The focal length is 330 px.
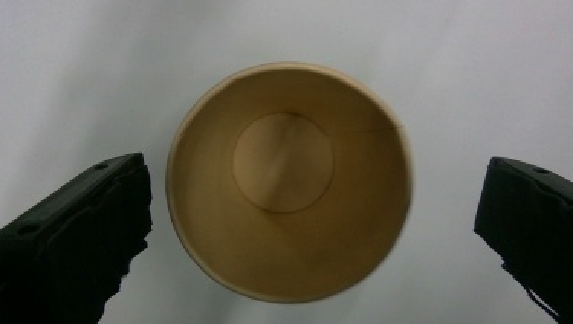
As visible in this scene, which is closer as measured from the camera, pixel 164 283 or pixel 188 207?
pixel 188 207

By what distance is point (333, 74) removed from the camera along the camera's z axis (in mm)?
94

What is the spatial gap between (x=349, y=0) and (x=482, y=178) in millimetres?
121

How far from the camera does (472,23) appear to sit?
0.579 ft

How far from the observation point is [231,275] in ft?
0.350

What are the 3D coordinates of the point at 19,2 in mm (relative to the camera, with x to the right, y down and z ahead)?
(-138, -82, 166)

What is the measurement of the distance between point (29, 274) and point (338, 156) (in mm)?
134

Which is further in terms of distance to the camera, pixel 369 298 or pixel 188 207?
pixel 369 298

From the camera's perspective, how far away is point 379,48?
17.5cm

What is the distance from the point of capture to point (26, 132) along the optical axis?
171mm

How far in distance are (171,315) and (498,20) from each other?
0.240 m

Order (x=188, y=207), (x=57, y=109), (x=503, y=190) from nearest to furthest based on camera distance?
(x=503, y=190) → (x=188, y=207) → (x=57, y=109)

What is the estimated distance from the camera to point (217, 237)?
12.3 centimetres

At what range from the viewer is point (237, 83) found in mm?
98

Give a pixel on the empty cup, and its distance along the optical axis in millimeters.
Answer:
[288,181], 178 millimeters

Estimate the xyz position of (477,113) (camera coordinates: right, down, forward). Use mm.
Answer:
(104, -26, 181)

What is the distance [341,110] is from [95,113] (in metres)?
0.130

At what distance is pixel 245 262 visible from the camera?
0.119m
